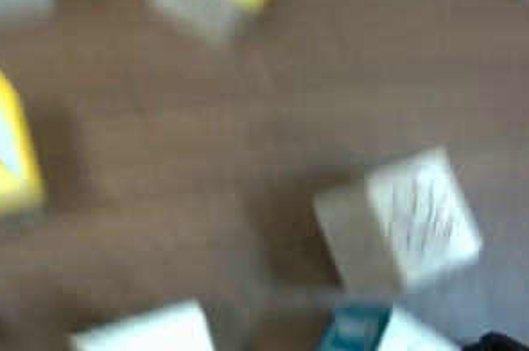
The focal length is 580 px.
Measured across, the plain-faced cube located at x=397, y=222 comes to 0.04 meters.
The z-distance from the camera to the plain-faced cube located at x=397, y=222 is 0.16 meters.
